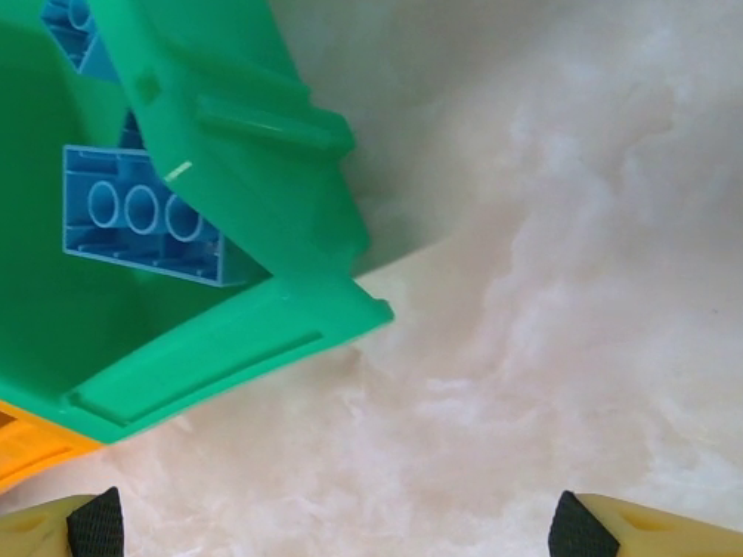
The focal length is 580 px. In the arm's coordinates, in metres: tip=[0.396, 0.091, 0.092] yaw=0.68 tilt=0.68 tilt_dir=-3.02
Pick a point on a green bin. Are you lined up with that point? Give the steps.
Green bin: at (228, 151)
Where the gripper would land, going straight down: (500, 405)
Gap right in the picture ~ -0.034 m
Gap up in the picture ~ 0.064 m
Picture right, in the arm's axes = (cos(yaw), sin(yaw)) = (cos(0.68), sin(0.68)) = (0.778, 0.629)
Picture up, in the arm's axes = (-sin(yaw), cos(yaw)) = (-0.629, 0.778)
Move = gap right * picture right + gap up * picture up = -0.034 * (0.778, 0.629) + 0.064 * (-0.629, 0.778) = (-0.067, 0.028) m
Target = tip + move = (0.396, 0.091) + (-0.067, 0.028) = (0.329, 0.119) m
Length of the move = sqrt((-0.067)**2 + 0.028**2) = 0.073 m
Lined up (within 0.02 m)? 0.073 >= 0.02, so no
